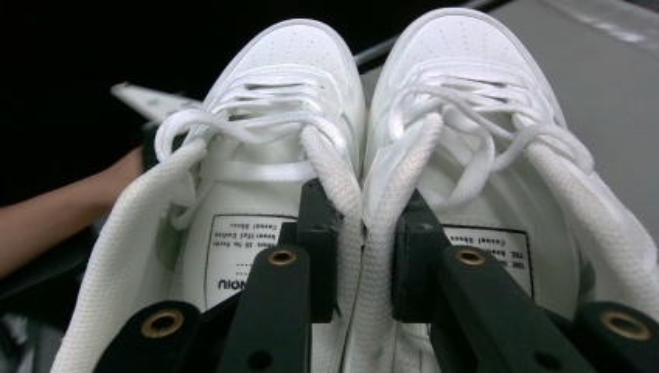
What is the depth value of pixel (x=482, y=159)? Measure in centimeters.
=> The camera is 13.0 cm from pixel (x=482, y=159).
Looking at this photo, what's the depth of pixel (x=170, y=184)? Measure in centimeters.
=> Looks like 10.0 cm.
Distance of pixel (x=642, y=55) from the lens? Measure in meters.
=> Roughly 0.312 m.
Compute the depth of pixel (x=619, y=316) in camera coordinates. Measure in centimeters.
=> 5.8 cm from the camera.
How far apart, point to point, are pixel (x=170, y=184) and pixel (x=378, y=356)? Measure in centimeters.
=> Looks like 7.9 cm.
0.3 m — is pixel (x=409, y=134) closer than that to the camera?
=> Yes.
